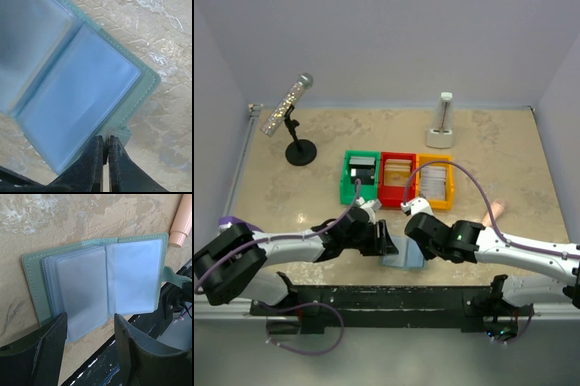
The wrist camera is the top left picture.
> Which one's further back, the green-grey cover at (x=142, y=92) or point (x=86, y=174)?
green-grey cover at (x=142, y=92)
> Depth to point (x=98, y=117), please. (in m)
0.174
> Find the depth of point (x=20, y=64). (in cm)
19.7
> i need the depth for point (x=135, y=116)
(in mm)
229
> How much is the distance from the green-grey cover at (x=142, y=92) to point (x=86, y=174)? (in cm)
9.1
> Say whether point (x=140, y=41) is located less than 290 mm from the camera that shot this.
Yes.
